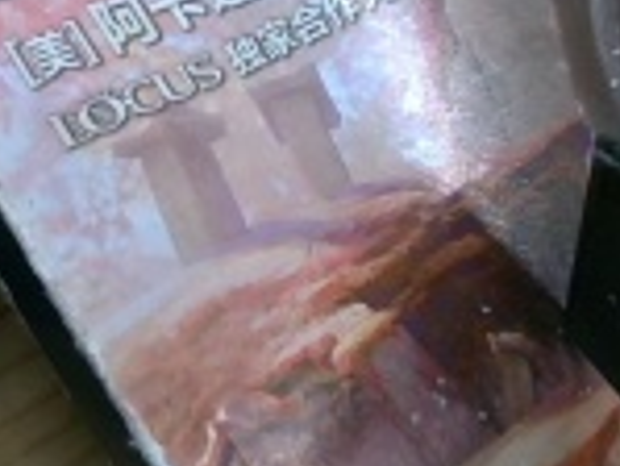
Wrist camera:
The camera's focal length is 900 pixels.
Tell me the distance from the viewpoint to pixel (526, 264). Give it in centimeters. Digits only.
9.8

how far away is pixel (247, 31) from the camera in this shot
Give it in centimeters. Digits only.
8.8

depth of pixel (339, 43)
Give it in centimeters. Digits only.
9.2

